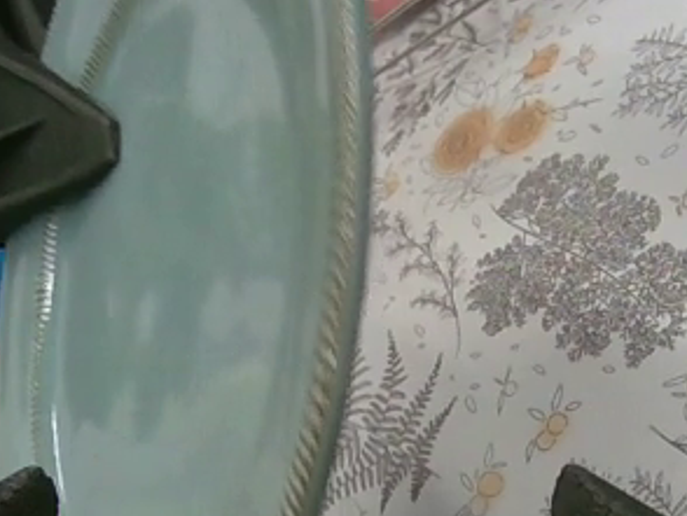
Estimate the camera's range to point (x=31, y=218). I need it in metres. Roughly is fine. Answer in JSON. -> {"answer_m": 0.29}
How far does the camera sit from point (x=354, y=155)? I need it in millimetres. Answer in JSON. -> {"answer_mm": 128}
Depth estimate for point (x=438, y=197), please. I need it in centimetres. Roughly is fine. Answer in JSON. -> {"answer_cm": 48}
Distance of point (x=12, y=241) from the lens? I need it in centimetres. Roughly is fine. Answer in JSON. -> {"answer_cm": 30}
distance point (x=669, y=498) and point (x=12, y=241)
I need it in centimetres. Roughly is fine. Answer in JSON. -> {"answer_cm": 23}
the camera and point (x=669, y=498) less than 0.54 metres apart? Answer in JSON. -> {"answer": true}
